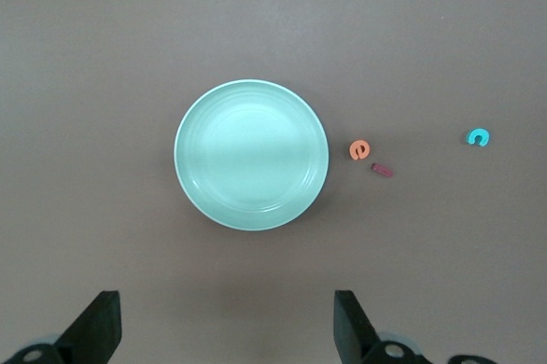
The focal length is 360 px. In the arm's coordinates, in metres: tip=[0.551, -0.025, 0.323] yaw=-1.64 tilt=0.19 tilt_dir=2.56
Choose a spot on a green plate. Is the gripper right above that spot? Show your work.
Green plate: at (251, 152)
Spot straight below the gripper: (266, 146)
Offset right in the picture ~ -0.020 m
Offset up in the picture ~ -0.008 m
Picture right, in the arm's axes = (cos(yaw), sin(yaw)) = (cos(-1.64), sin(-1.64)) = (-0.069, -0.998)
Picture up, in the arm's axes = (-sin(yaw), cos(yaw)) = (0.998, -0.069)
Move = offset right * picture right + offset up * picture up = -0.020 * (-0.069, -0.998) + (-0.008) * (0.998, -0.069) = (-0.007, 0.021) m
Goal = tip + move = (0.551, -0.025) + (-0.007, 0.021) = (0.544, -0.004) m
Distance to move = sqrt((-0.007)**2 + 0.021**2) = 0.022 m
Lined up (within 0.02 m)? 0.022 >= 0.02, so no
